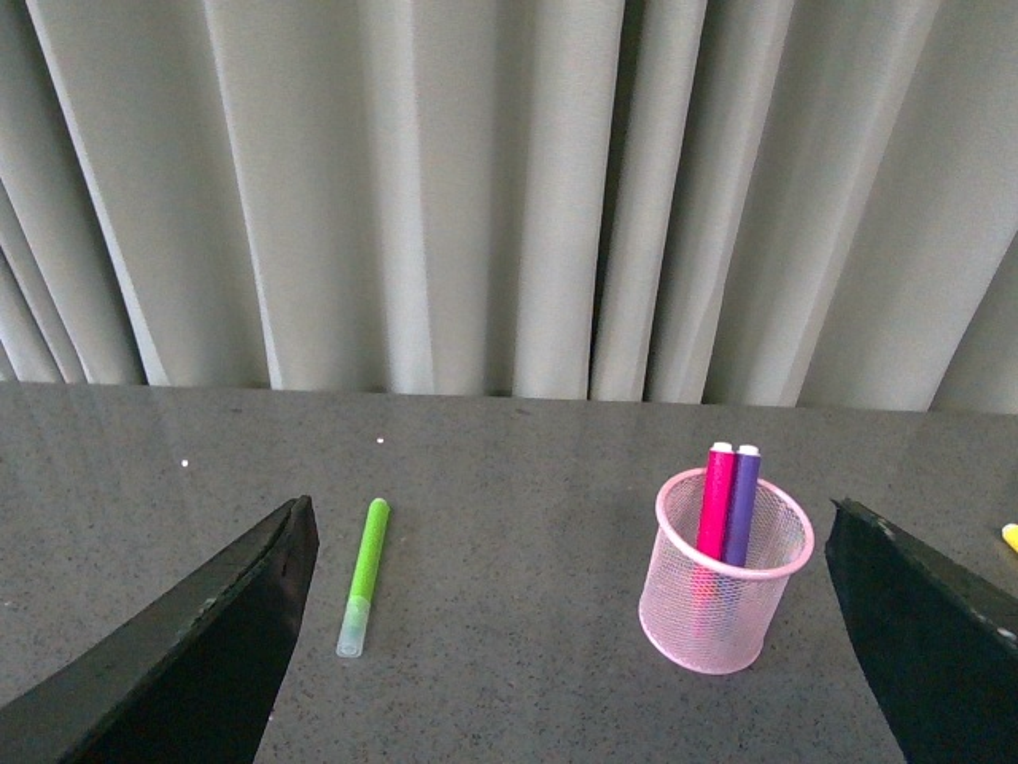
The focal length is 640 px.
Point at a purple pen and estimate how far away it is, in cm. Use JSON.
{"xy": [748, 457], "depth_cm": 36.4}
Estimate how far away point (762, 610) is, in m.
0.367
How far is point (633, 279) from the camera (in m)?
0.597
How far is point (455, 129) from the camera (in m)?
0.526
